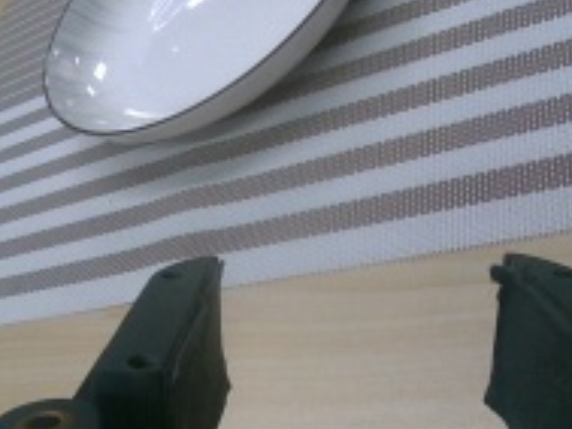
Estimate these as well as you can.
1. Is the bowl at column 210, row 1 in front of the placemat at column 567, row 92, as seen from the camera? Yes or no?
no
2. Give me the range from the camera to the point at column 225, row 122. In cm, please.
Roughly 28.8 cm from the viewpoint.
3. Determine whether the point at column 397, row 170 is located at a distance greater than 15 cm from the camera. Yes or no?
yes
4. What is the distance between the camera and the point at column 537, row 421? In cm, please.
8.3 cm, roughly.
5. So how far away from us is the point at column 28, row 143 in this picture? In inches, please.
14.6 in or so.
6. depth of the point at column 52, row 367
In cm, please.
It's about 26.5 cm away.
